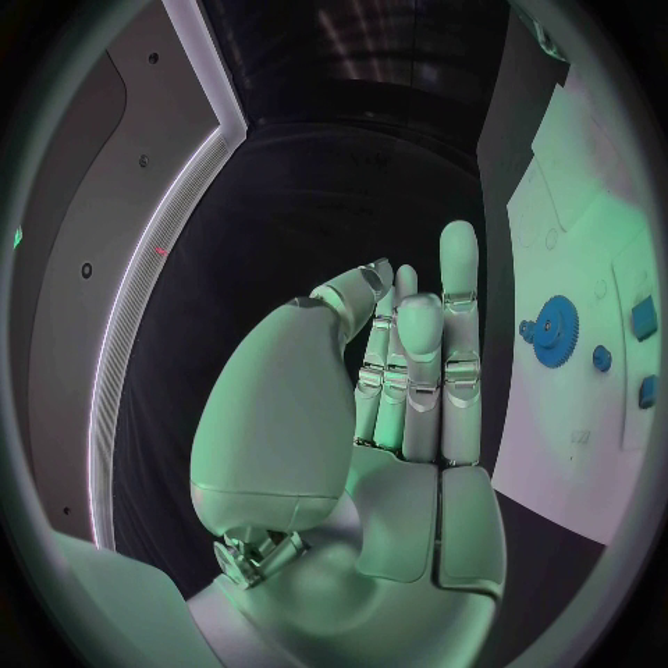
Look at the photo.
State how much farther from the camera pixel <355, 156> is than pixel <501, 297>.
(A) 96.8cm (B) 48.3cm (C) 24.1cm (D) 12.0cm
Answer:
B
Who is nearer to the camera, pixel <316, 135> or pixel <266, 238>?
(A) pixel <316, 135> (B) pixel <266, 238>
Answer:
B
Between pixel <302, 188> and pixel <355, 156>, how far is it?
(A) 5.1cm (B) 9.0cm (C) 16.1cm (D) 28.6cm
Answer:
D
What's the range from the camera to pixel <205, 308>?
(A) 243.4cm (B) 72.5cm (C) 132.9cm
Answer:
B
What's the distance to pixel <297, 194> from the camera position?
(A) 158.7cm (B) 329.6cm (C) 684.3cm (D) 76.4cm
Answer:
D
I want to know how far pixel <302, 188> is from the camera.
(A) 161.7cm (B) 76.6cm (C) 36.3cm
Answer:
B
